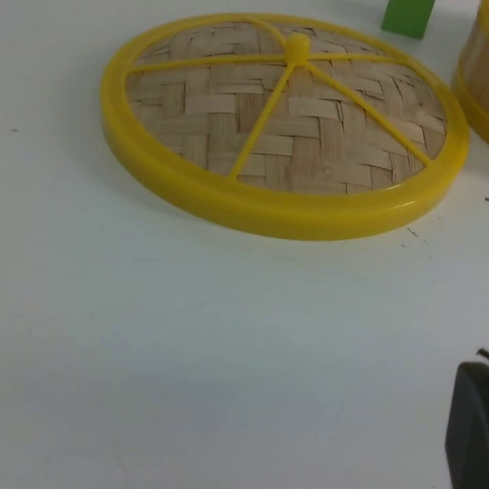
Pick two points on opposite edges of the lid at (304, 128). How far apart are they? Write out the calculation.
Real size ≈ 21.5 cm
Edges: (103, 100), (465, 152)
Size in the image = sqrt((465 - 103)^2 + (152 - 100)^2) = 366 px
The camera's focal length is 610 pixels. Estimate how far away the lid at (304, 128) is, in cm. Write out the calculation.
Distance = focal length * real size / size in the image = 610 * 21.5 / 366 = 35.8 cm
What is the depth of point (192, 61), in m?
0.37
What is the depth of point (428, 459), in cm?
24.2
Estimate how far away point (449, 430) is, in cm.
11.7
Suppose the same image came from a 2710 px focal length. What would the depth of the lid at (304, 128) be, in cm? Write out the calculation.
Distance = focal length * real size / size in the image = 2710 * 21.5 / 366 = 159.2 cm
